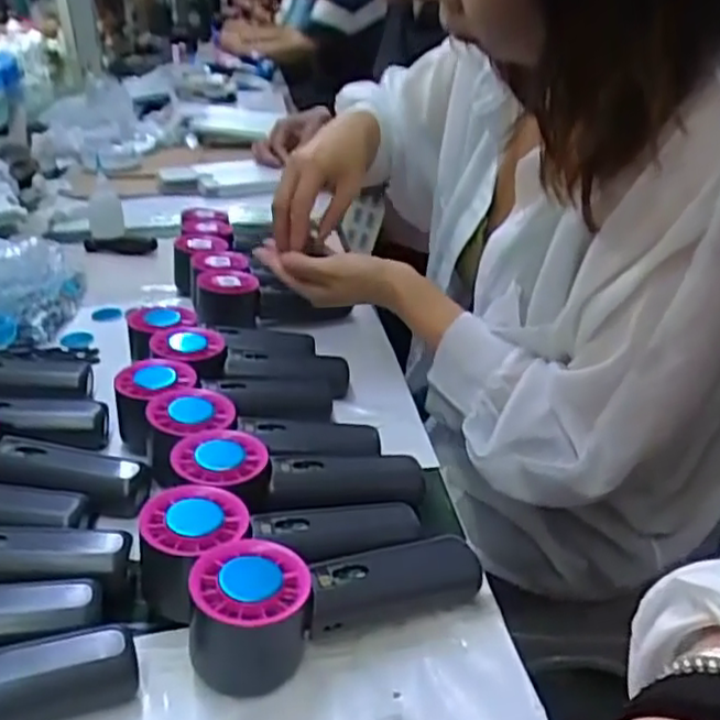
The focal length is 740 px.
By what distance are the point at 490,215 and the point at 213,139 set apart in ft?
3.231

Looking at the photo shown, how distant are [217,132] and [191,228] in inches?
30.79

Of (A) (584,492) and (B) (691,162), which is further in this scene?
(A) (584,492)

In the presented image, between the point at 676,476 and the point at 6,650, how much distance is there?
0.527 metres

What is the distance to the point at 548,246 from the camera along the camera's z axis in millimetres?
570

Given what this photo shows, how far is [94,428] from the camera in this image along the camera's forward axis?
0.542m

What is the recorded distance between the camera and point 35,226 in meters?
1.039

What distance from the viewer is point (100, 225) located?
968 mm

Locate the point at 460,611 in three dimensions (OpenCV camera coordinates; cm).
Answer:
(5.5, 13.8, 40.8)

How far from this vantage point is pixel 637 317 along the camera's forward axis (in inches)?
19.78

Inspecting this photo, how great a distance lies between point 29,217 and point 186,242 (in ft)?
1.237

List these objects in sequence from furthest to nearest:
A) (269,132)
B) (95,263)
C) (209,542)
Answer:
(269,132) → (95,263) → (209,542)

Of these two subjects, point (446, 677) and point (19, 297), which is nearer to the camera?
point (446, 677)

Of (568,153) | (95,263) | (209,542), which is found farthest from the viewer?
(95,263)

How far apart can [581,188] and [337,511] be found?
0.897ft

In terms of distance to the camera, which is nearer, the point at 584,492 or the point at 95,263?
the point at 584,492

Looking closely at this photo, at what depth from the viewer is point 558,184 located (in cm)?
51.3

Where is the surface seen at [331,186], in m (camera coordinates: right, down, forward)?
(-0.029, -0.178, 0.762)

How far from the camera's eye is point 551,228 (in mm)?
575

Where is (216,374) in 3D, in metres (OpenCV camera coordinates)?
(-0.109, 0.011, 0.566)

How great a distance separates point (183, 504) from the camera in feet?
1.324

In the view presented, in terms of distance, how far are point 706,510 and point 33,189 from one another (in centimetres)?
105.4

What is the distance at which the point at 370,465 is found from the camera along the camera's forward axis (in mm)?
484
